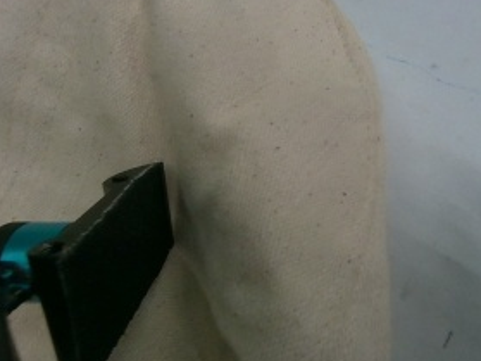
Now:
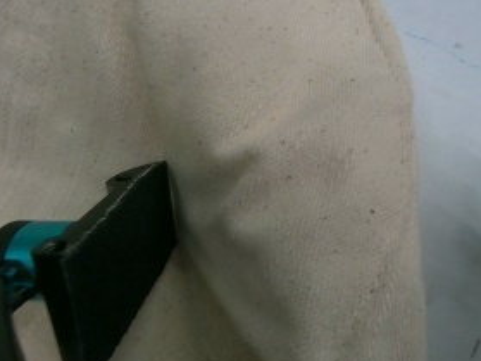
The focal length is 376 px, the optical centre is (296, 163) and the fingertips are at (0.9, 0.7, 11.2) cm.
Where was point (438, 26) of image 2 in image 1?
[416, 50]
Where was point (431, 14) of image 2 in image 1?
[410, 39]
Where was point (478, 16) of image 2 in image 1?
[452, 40]
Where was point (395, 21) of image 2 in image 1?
[368, 46]
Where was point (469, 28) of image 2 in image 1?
[444, 51]
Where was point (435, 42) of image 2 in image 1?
[413, 64]
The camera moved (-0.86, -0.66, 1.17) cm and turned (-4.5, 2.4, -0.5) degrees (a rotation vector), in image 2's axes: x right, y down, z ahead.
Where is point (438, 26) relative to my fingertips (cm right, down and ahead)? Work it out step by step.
Match in image 1: (416, 50)
Lens distortion: small
Corrected for the turn = (416, 50) rotated by (4.5, -2.4, 0.5) degrees = (403, 20)
Disparity in x = 403 - 438 = -35 px
Pixels from centre = 403 - 296 = 107 px
Depth = (focal length · move right - pixels from centre · move ahead) / disparity = (376 · (-0.86) - 107 · 1.17) / (-35) = (-323.36 - 125.19) / (-35) = -448.55 / (-35) = 12.8 cm
Right of the camera = (x - centre x) · depth / focal length = (438 - 296) · 12.8 / 376 = 4.8 cm
Down from the camera = (y - centre y) · depth / focal length = (26 - 163) · 12.8 / 376 = -4.7 cm
Offset = (right, down, depth) - fingertips = (4.8, -4.7, 12.8) - (0.9, 0.7, 11.2) = (3.9, -5.4, 1.6) cm
Would the fingertips close on that exact spot? no
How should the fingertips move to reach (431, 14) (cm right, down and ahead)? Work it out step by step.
Match in image 1: (410, 39)
Lens distortion: small
Corrected for the turn = (410, 39) rotated by (4.5, -2.4, 0.5) degrees = (397, 8)
Disparity in x = 397 - 431 = -34 px
Pixels from centre = 397 - 296 = 101 px
Depth = (focal length · move right - pixels from centre · move ahead) / disparity = (376 · (-0.86) - 101 · 1.17) / (-34) = (-323.36 - 118.17) / (-34) = -441.53 / (-34) = 13.0 cm
Right of the camera = (x - centre x) · depth / focal length = (431 - 296) · 13.0 / 376 = 4.7 cm
Down from the camera = (y - centre y) · depth / focal length = (14 - 163) · 13.0 / 376 = -5.2 cm
Offset = (right, down, depth) - fingertips = (4.7, -5.2, 13.0) - (0.9, 0.7, 11.2) = (3.8, -5.9, 1.8) cm
Would the fingertips close on that exact spot? no
